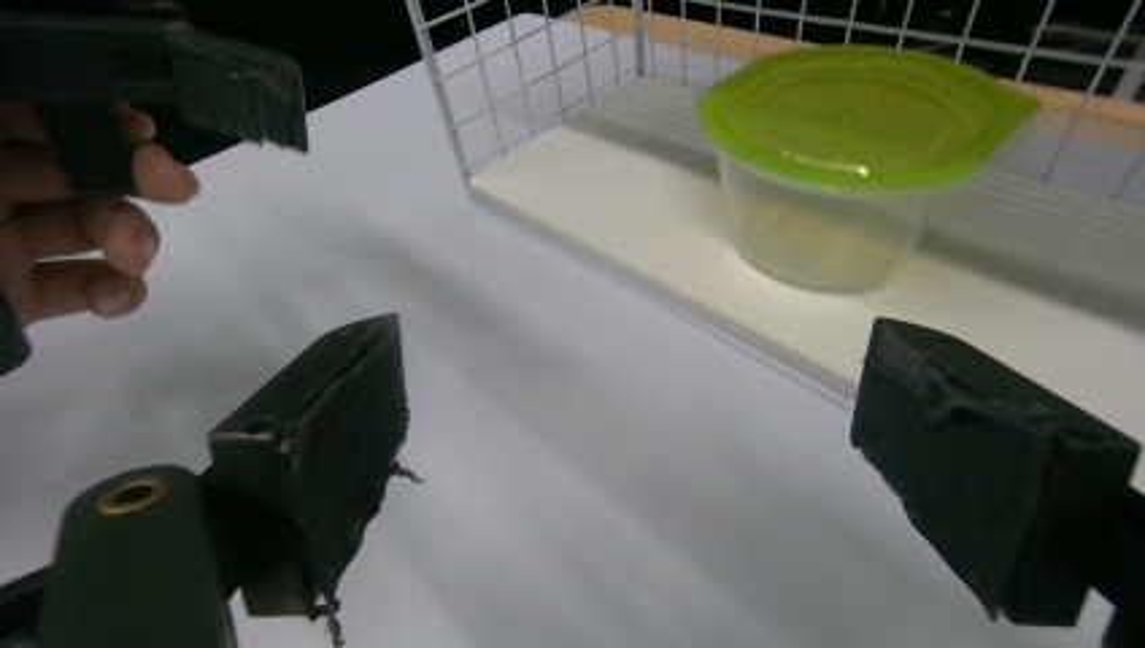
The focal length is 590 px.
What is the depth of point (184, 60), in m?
0.152
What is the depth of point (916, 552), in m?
0.175
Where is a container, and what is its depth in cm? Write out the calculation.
Position in the image: (851, 128)
Opposite edges: (741, 246), (916, 51)
Span in pixels = √((916 - 741)² + (246 - 51)²) = 262 px
Actual span ≈ 10.2 cm
Distance from the camera = focal length · actual span / span in pixels = 590 · 10.2 / 262 = 23.0 cm
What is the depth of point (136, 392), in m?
0.266
